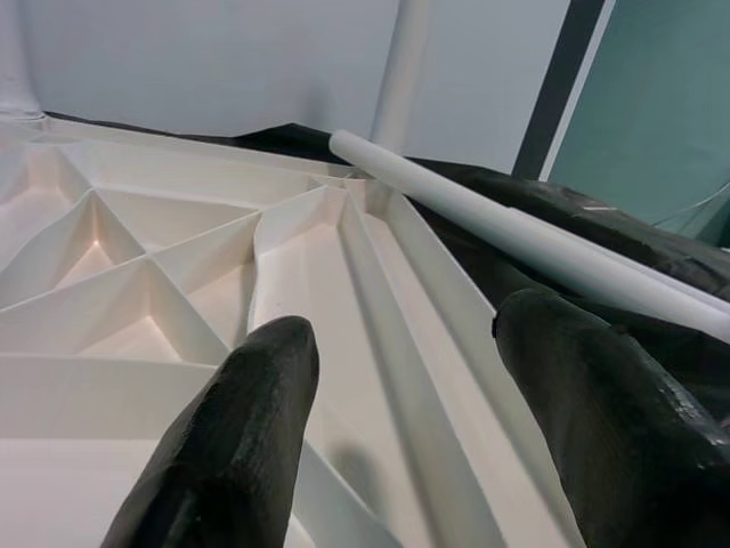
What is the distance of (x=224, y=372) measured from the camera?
73 millimetres

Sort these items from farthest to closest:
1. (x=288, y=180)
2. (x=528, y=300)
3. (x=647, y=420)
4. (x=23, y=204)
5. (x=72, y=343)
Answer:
(x=288, y=180)
(x=23, y=204)
(x=72, y=343)
(x=528, y=300)
(x=647, y=420)

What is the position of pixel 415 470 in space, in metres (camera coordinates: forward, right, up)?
(0.147, 0.014, -0.062)

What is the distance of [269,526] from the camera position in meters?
0.065

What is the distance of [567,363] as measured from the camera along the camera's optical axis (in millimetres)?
76

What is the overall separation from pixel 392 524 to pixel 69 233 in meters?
0.195

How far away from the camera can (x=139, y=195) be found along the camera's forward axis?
26.4 cm

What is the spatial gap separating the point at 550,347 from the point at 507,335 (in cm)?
1.9

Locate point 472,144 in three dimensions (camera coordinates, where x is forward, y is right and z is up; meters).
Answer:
(0.827, 0.182, 0.232)

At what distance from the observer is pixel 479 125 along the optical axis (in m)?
0.816

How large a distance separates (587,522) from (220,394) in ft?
0.189

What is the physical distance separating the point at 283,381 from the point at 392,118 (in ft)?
1.271

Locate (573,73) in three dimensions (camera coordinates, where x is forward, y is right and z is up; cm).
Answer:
(86.0, 37.6, 37.3)

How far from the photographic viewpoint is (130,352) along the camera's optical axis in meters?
0.168

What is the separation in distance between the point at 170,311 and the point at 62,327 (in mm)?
36

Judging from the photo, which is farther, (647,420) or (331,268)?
(331,268)

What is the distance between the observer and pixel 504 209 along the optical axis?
35.5 centimetres

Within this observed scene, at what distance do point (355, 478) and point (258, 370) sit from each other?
0.081 m

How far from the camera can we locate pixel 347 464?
0.470ft

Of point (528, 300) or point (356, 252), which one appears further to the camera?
point (356, 252)

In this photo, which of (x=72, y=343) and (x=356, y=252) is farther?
(x=356, y=252)

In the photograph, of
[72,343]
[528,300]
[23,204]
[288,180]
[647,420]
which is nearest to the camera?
[647,420]

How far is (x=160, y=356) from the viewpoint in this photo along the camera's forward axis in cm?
16.9
